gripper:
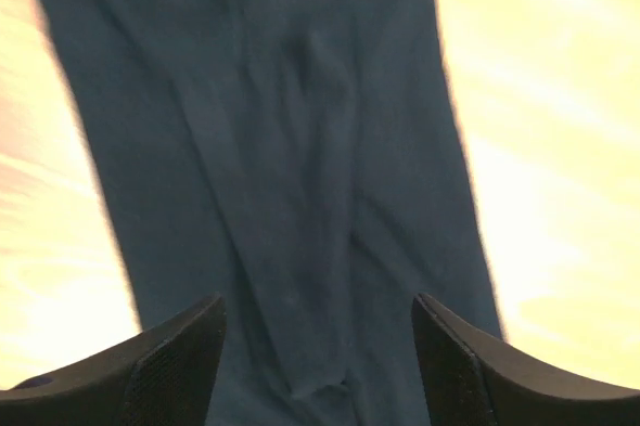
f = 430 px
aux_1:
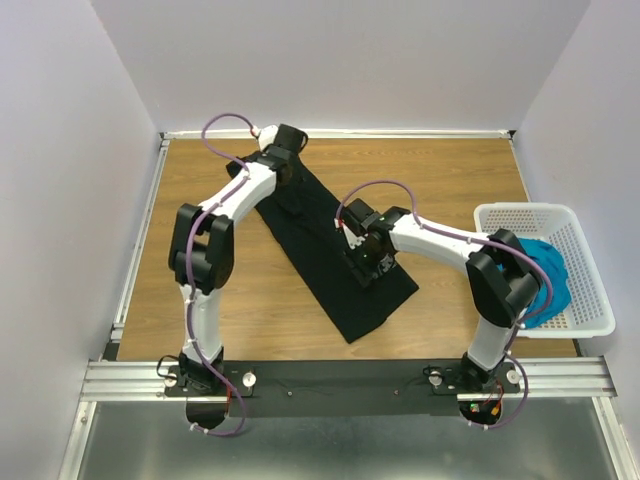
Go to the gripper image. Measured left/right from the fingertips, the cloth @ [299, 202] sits 13 millimetres to the left.
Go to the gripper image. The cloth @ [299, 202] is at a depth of 243 millimetres.
